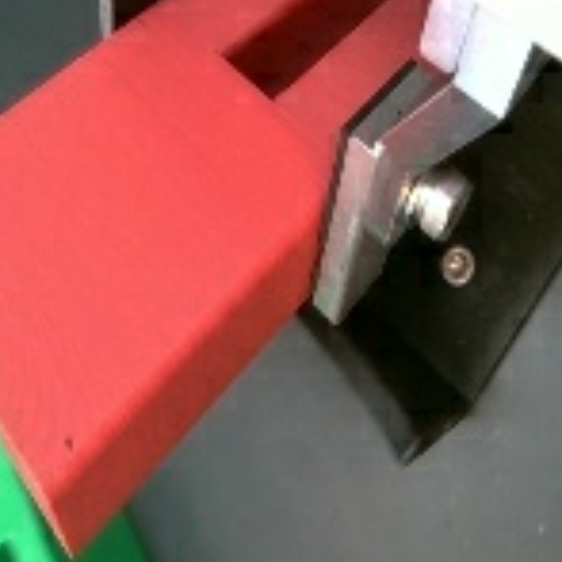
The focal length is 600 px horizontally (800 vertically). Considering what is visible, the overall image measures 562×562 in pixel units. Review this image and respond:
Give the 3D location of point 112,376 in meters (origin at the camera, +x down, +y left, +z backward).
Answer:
(0.013, 0.030, -0.103)

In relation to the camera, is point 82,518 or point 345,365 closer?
point 82,518

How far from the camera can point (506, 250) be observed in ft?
0.643

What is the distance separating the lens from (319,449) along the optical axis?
8.96 inches

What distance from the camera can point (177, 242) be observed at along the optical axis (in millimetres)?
119

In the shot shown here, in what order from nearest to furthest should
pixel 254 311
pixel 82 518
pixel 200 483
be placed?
pixel 82 518 → pixel 254 311 → pixel 200 483

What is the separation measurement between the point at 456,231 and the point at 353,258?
0.284ft

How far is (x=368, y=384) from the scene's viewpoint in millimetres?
154

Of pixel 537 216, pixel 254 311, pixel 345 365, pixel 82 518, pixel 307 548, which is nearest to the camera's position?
pixel 82 518

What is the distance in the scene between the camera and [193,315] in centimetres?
11.1

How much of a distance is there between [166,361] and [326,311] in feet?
0.150

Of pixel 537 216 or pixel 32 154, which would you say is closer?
pixel 32 154

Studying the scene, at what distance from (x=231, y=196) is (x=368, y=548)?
0.432 ft

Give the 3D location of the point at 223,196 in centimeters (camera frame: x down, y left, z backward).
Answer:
(-1.3, 1.2, -12.6)

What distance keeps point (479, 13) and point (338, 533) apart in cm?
15.8

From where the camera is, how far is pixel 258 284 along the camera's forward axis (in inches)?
4.70

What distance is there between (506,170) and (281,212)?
3.95 inches

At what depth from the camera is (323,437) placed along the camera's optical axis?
0.227 meters

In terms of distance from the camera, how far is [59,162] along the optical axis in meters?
0.125

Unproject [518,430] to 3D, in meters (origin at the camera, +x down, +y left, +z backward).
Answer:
(0.035, -0.074, -0.200)

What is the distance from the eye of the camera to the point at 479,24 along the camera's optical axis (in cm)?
10.4

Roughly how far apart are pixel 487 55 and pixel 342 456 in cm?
14.2
